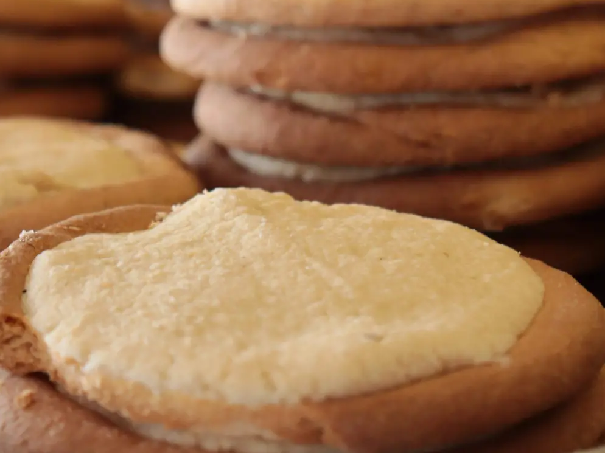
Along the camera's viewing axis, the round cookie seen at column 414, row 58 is 0.340 m out.
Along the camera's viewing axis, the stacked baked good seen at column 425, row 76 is 0.340 m out.
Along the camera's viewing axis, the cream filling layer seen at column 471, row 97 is 0.348 m out.
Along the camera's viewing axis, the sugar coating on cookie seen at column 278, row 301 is 0.275 m out.
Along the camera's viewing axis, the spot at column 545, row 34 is 0.346 m out.
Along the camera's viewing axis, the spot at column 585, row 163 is 0.358 m out.
